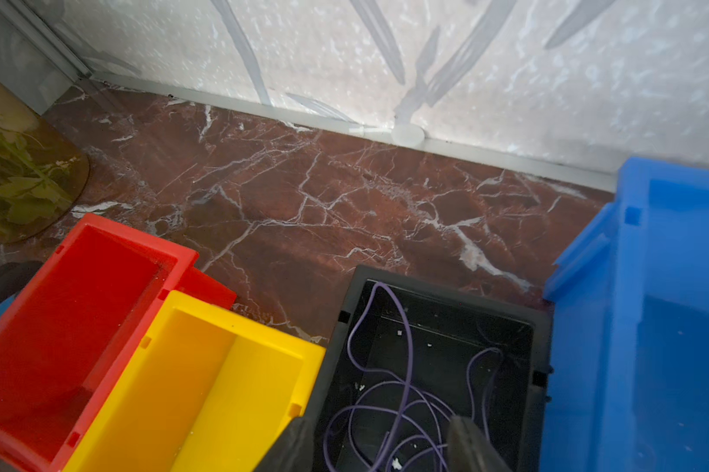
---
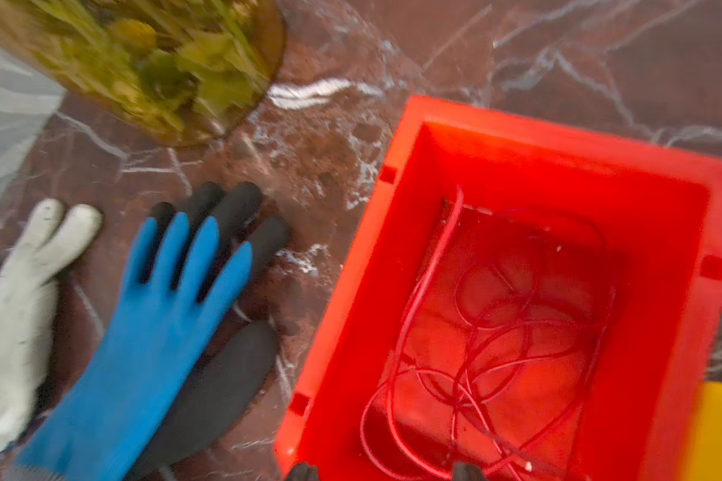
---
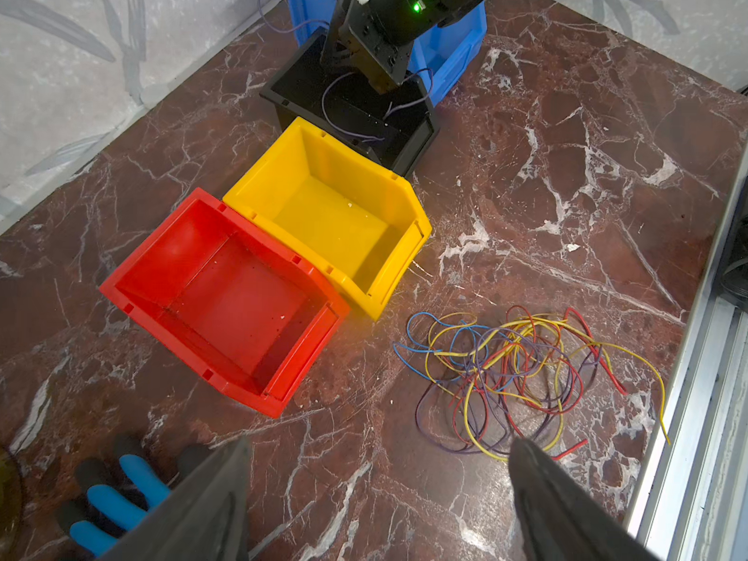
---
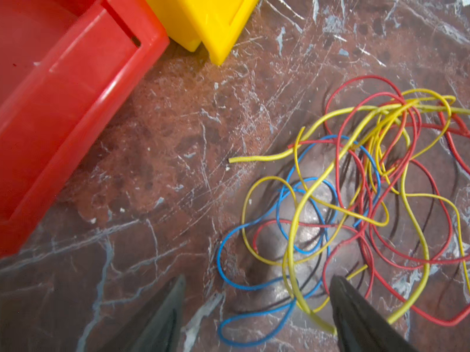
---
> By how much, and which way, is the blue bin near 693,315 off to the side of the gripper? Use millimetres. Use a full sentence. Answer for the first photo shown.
Measured left/right from the fingertips, the blue bin near 693,315 sits 239 mm to the right.
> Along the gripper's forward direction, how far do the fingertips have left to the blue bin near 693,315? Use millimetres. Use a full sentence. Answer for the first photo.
Looking down the gripper's axis, the fingertips are behind the blue bin near 693,315 by 123 mm.
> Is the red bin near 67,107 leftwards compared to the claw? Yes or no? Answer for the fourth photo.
Yes.
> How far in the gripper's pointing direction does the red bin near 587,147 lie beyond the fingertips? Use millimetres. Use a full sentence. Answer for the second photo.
Ignoring sideways offset, the red bin near 587,147 is ahead of the fingertips along the gripper's axis by 78 mm.
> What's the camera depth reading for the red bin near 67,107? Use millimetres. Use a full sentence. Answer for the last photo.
Relative to the camera, the red bin near 67,107 sits at a depth of 84 mm.
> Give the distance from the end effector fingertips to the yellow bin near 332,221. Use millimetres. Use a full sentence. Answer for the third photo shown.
The straight-line distance between the gripper tips and the yellow bin near 332,221 is 318 mm.
